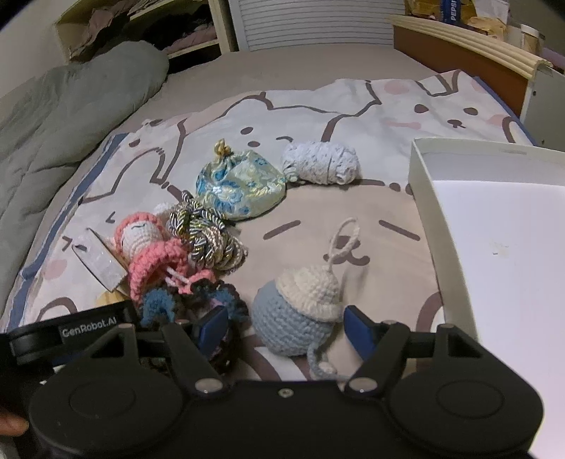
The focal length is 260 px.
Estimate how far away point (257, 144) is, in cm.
33.1
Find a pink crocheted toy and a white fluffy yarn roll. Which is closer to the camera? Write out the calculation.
Pink crocheted toy: pixel (154, 258), depth ~ 19.1 cm
White fluffy yarn roll: pixel (324, 163), depth ~ 23.5 cm
Depths: 19.1 < 23.5
Answer: pink crocheted toy
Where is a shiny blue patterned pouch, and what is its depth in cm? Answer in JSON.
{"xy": [242, 185], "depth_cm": 24.1}
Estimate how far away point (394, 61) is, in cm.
55.9
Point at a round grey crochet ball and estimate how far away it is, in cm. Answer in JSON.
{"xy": [285, 330], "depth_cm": 13.8}
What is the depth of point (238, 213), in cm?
23.6
